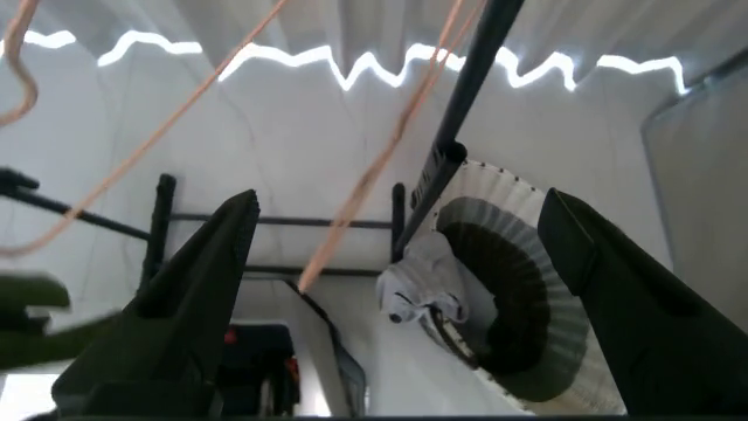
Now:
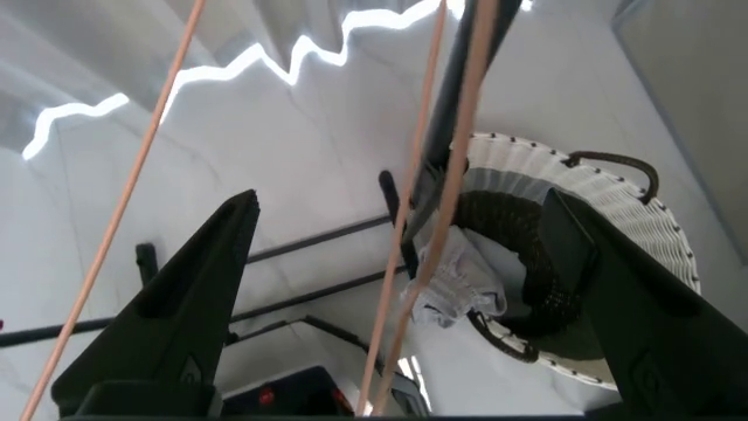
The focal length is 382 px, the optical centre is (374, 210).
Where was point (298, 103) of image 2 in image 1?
[347, 106]
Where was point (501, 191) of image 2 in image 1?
[497, 232]
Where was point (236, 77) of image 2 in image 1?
[300, 67]
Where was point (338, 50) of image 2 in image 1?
[396, 73]
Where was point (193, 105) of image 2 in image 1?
[256, 76]
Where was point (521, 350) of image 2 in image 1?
[469, 356]
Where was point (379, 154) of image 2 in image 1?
[400, 169]
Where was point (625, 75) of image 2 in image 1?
[640, 174]
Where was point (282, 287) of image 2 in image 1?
[275, 253]
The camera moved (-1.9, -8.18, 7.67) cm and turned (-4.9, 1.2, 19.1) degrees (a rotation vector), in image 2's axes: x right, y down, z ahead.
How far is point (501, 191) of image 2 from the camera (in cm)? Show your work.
In image 1: (497, 232)
Lens distortion: small
Without the rotation = (497, 232) rotated by (4.9, -1.2, -19.1) degrees = (484, 160)
Disparity in y = 160 - 191 = -31 px
Pixels from centre = 160 - 210 = -50 px
Depth = (focal length * move down - pixels from centre * move ahead) / disparity = (382 * (-8.18) - (-50) * 7.67) / (-31) = (-3124.76 - (-383.5)) / (-31) = -2741.26 / (-31) = 88.4 cm
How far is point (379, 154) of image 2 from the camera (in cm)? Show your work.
In image 1: (400, 169)
Lens distortion: small
Without the rotation = (400, 169) rotated by (4.9, -1.2, -19.1) degrees = (372, 131)
Disparity in y = 131 - 154 = -23 px
Pixels from centre = 131 - 210 = -79 px
Depth = (focal length * move down - pixels from centre * move ahead) / disparity = (382 * (-8.18) - (-79) * 7.67) / (-23) = (-3124.76 - (-605.93)) / (-23) = -2518.83 / (-23) = 109.5 cm
